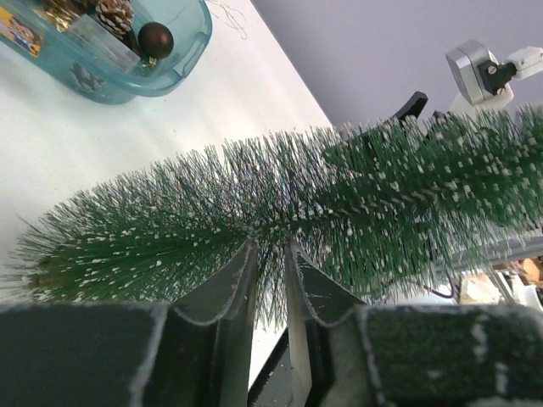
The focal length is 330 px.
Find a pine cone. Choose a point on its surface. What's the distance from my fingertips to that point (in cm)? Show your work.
Where the fingertips would meet: at (271, 241), depth ≈ 14.9 cm
Pine cone: at (114, 13), depth ≈ 42.0 cm
Ahead = object depth - fingertip depth = 42.0 - 14.9 = 27.1 cm
Right of the fingertips ≈ -20.5 cm
Down from the fingertips ≈ -25.9 cm
Total distance = √(ahead² + right² + down²) = √(27.1² + (-20.5)² + (-25.9)²) = 42.7 cm
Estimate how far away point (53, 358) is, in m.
0.031
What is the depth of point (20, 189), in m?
0.305
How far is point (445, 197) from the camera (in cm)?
16.3
